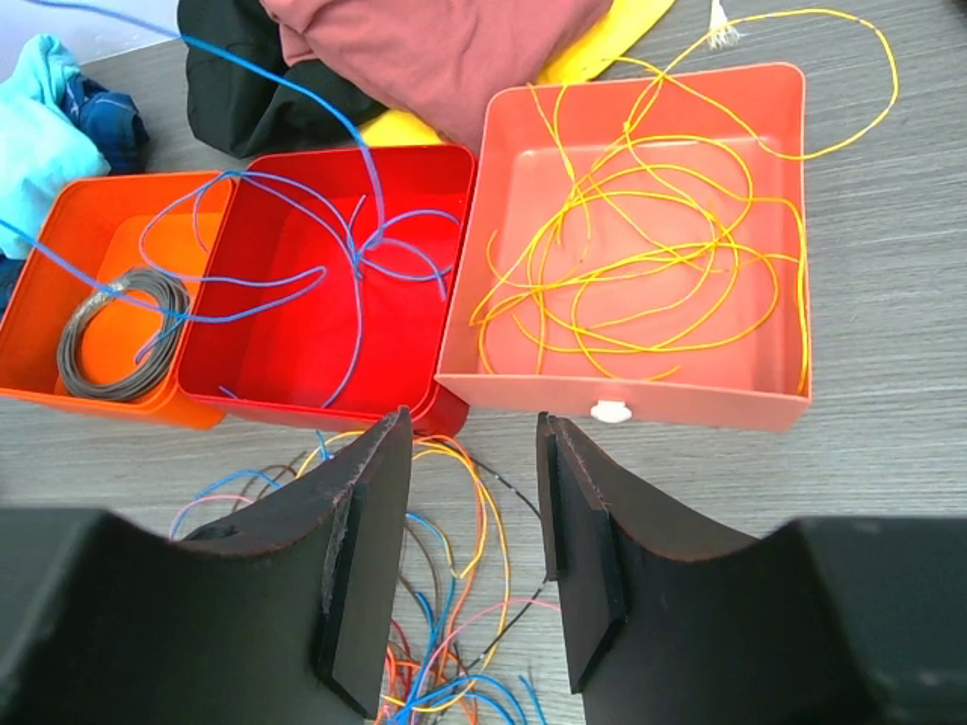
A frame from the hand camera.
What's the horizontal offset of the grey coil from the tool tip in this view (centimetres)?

26.1 cm left

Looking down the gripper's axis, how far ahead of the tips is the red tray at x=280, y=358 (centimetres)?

19.5 cm

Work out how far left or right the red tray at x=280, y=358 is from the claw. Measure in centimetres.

14.8 cm left

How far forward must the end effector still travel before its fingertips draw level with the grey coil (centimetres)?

26.8 cm

